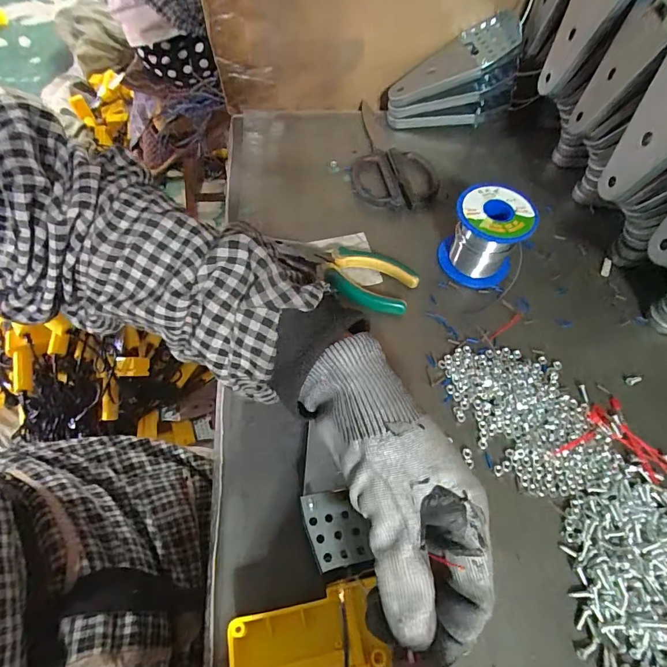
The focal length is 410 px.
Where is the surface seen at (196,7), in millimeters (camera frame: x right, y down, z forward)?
(-262, -623, 784)

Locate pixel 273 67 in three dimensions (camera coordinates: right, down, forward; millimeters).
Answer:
(-65, -291, 448)

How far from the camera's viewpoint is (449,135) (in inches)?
18.43

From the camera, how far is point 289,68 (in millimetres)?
455

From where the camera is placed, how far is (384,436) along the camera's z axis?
0.184 meters

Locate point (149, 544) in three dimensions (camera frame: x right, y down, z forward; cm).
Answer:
(-16.5, 18.9, 36.7)

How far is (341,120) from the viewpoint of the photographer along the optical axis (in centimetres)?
47.1

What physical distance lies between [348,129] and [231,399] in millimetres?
331

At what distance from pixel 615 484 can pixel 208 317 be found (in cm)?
29.9

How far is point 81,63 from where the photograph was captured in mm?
1750

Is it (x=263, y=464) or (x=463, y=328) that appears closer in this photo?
(x=263, y=464)

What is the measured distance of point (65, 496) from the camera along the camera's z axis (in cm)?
33.5

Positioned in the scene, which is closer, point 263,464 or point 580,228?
point 263,464

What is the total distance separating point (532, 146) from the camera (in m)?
0.475

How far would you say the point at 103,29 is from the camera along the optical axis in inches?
72.46

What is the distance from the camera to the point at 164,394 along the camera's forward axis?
3.532ft

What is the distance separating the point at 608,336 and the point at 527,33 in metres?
0.306

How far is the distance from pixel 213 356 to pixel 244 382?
0.027m

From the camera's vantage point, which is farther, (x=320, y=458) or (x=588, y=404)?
(x=588, y=404)

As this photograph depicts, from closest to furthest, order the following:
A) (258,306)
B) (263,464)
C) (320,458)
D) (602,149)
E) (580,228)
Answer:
(258,306)
(320,458)
(263,464)
(602,149)
(580,228)

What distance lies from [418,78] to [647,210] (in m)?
0.260

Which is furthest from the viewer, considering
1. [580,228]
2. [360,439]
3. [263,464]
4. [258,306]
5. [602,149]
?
[580,228]

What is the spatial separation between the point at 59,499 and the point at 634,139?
523 mm
